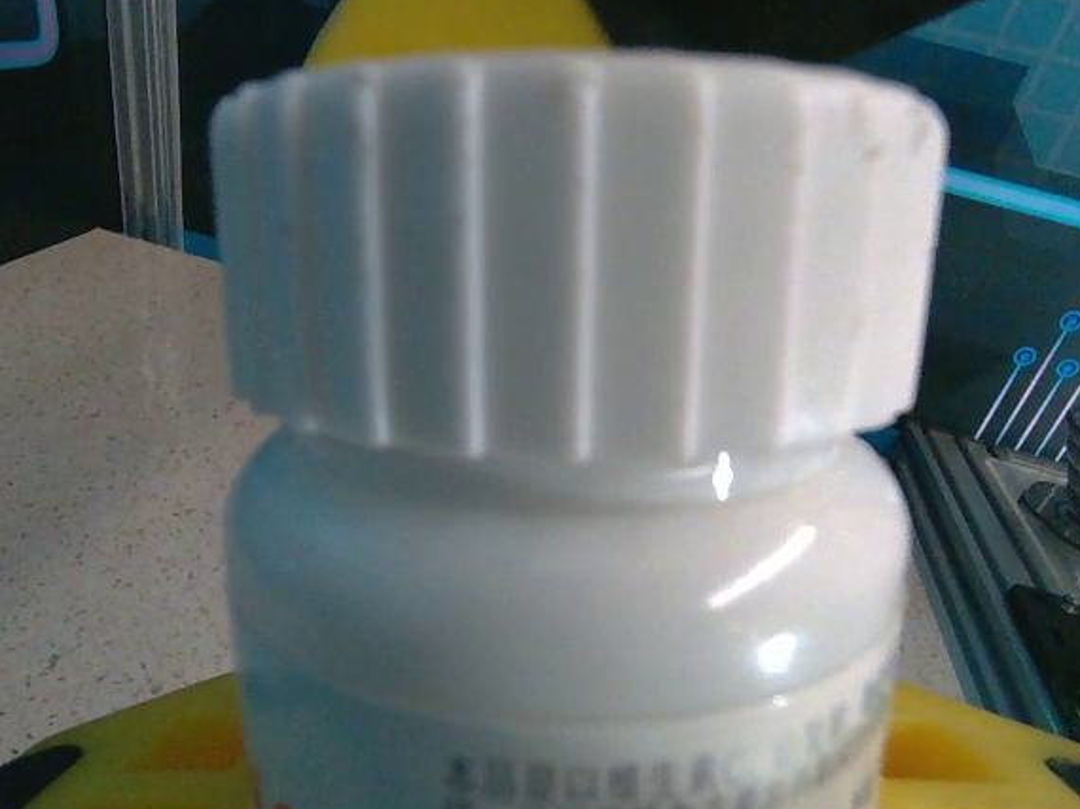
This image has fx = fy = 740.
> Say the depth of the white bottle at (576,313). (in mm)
47 mm
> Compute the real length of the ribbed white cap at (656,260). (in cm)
5.5 cm
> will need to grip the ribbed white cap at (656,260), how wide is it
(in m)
0.025 m
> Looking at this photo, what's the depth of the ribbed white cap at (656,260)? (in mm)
46 mm
